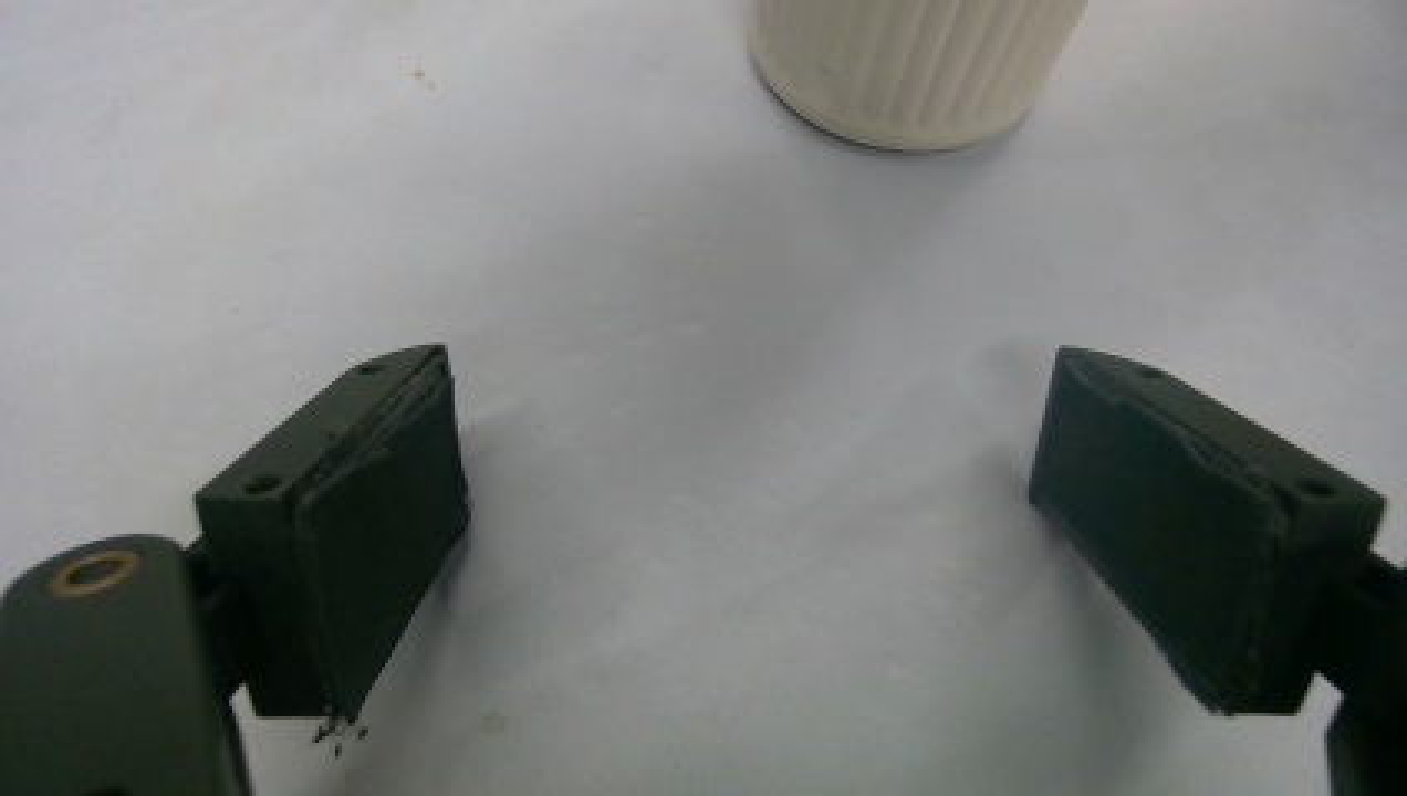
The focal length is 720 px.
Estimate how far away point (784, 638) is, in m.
0.094
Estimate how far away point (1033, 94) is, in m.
0.128
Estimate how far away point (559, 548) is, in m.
0.099
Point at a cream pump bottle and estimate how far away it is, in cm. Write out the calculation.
Pixel: (914, 67)
Endpoints: (761, 76), (1046, 76)
Apparent size = 1046 - 761 = 285 px
Actual size ~ 5.0 cm
Depth = focal length * actual size / apparent size = 720 * 5.0 / 285 = 12.6 cm
